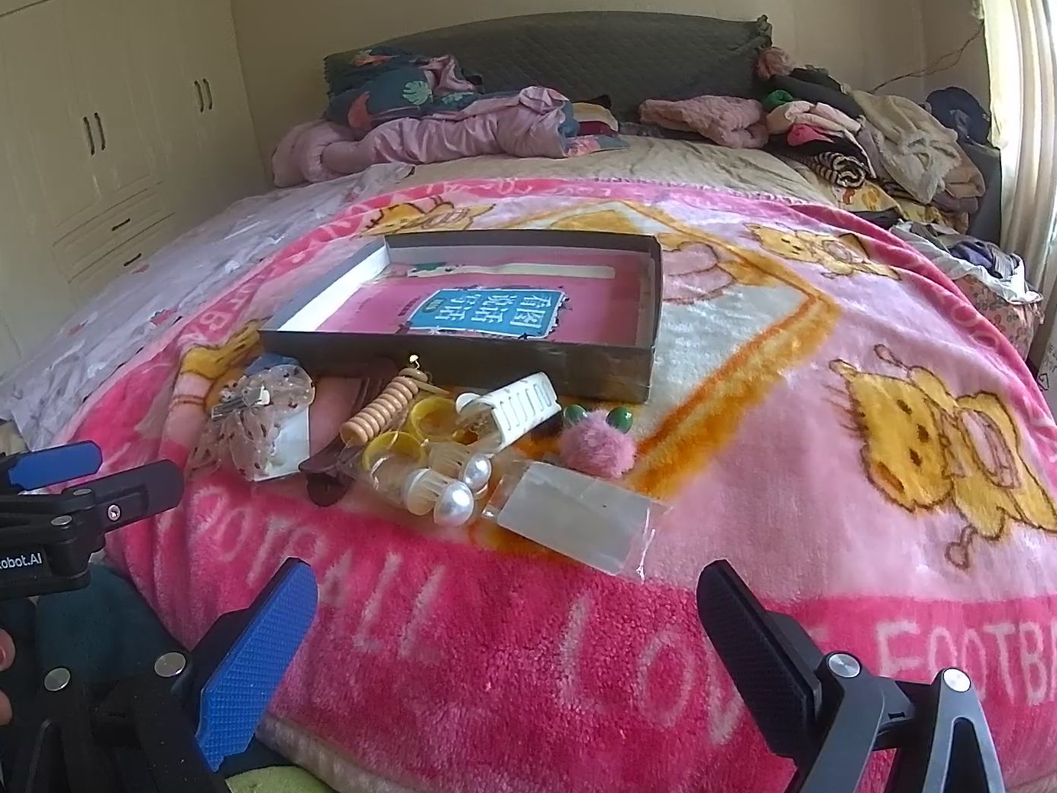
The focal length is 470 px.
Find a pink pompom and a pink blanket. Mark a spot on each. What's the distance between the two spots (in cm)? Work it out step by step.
Pink pompom: at (594, 448), depth ≈ 23.3 cm
Pink blanket: at (840, 431), depth ≈ 24.1 cm
Difference across the image ≈ 16.5 cm
Depth difference = 24.1 − 23.3 = 0.8 cm
Straight-line distance = √(difference across the image² + depth difference²) = √(16.5² + 0.8²) = 16.5 cm
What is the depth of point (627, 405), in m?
0.289
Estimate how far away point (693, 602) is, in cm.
18.8
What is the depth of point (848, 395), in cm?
26.1
